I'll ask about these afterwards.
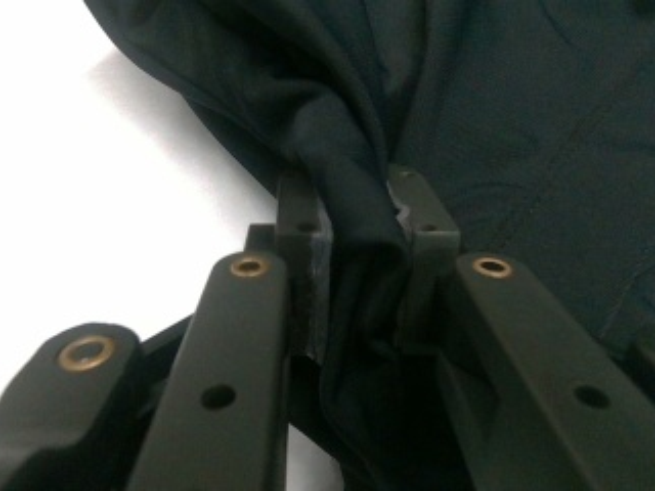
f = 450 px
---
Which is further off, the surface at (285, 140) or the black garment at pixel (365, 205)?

the surface at (285, 140)

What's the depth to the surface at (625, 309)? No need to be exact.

15cm

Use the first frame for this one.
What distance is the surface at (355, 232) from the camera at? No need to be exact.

8cm

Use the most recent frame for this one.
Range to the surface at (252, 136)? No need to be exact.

12cm

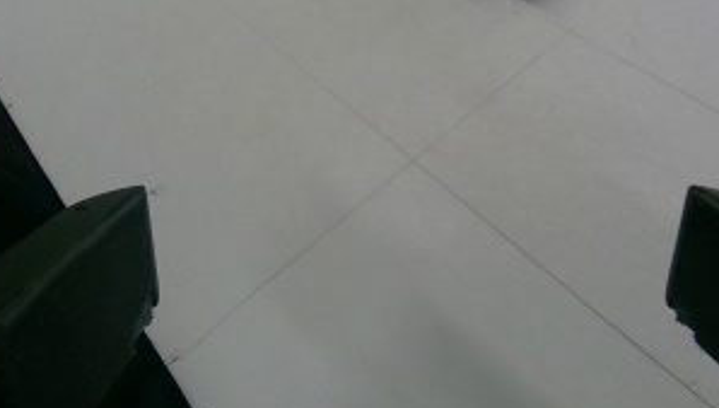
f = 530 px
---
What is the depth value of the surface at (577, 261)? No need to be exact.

17cm

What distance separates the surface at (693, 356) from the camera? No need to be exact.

15cm

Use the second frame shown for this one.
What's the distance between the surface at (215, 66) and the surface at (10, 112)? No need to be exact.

10cm

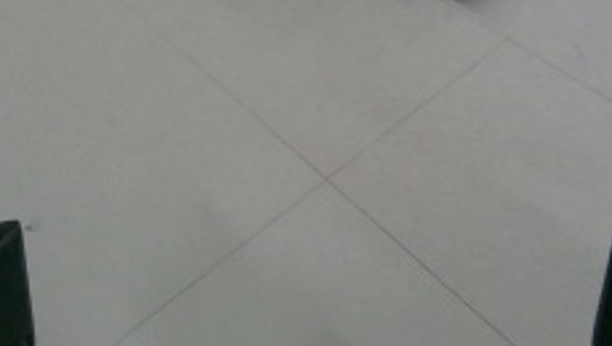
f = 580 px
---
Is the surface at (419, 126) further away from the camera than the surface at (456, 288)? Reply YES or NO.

YES

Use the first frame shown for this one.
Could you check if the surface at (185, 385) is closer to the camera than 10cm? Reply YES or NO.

YES

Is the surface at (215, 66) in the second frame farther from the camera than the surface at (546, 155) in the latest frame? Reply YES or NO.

YES

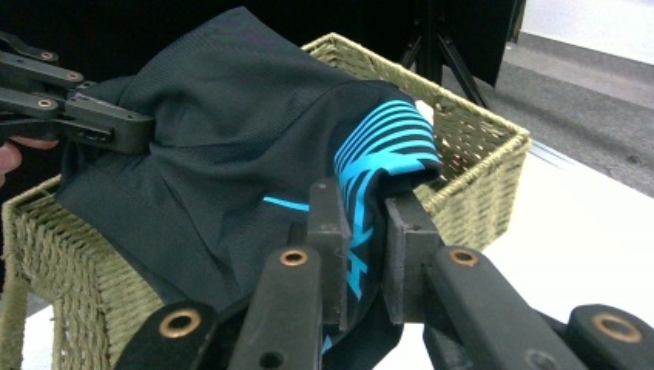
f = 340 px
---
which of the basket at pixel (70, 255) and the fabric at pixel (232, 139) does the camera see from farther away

the basket

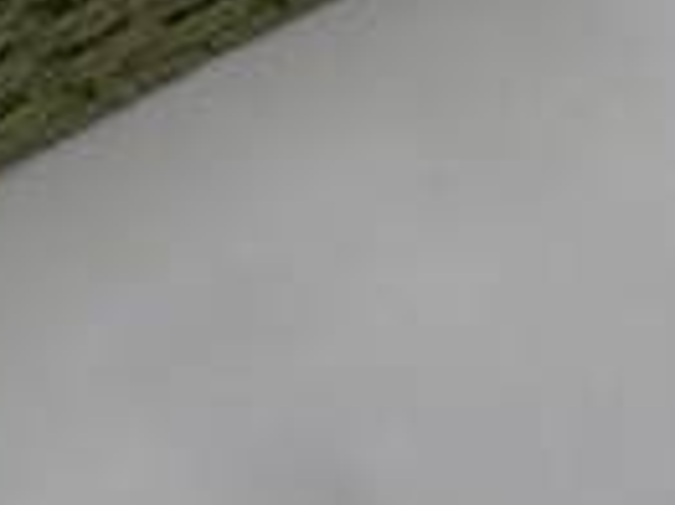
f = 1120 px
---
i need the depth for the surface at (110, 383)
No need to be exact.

20cm

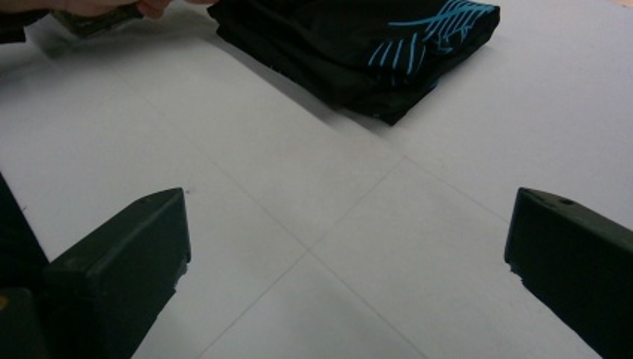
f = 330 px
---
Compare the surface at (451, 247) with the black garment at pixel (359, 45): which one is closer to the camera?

the surface at (451, 247)

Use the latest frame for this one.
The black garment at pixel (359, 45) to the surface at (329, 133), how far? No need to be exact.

8cm

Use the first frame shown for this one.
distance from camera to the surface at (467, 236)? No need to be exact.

14cm

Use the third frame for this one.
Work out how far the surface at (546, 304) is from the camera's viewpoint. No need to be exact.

17cm

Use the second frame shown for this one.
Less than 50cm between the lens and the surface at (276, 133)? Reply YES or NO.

YES

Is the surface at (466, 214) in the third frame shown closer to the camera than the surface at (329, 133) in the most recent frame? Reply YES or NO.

YES

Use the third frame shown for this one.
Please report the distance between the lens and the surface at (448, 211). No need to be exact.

19cm

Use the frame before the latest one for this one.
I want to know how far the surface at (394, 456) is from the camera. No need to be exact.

19cm

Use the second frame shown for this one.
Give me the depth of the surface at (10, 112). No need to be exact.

24cm

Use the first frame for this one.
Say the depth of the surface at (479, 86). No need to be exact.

15cm

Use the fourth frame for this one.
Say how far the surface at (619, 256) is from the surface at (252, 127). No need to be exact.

34cm

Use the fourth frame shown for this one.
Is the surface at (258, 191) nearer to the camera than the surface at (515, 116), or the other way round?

the surface at (258, 191)

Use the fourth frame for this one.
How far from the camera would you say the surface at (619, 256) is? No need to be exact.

30cm

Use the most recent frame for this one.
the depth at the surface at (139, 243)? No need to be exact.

7cm

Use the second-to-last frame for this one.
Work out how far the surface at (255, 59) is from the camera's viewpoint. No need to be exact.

24cm

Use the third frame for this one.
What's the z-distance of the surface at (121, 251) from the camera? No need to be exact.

18cm

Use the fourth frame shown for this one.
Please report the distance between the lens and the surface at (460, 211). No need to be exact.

24cm

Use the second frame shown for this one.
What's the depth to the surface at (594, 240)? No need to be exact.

17cm

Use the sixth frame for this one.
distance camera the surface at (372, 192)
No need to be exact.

21cm

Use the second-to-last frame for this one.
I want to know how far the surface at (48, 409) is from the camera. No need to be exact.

20cm

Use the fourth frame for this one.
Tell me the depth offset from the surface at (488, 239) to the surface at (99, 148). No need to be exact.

-12cm

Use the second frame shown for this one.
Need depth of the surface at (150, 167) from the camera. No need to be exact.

21cm

